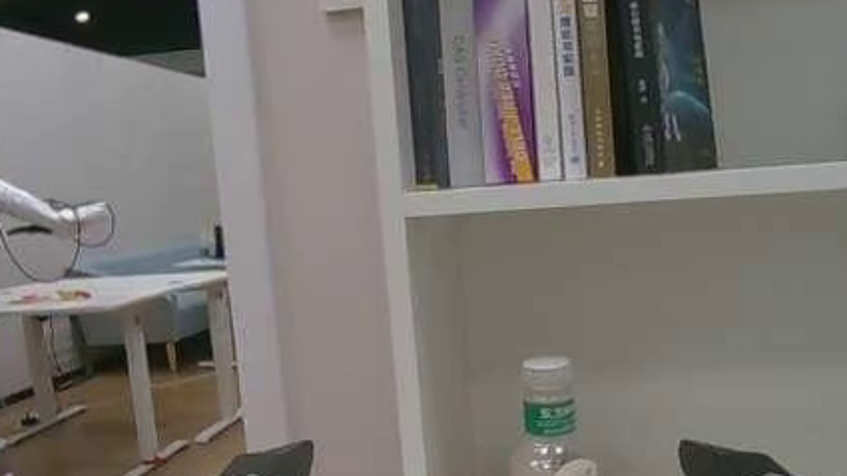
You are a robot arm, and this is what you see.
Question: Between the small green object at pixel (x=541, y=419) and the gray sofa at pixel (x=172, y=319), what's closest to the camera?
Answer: small green object

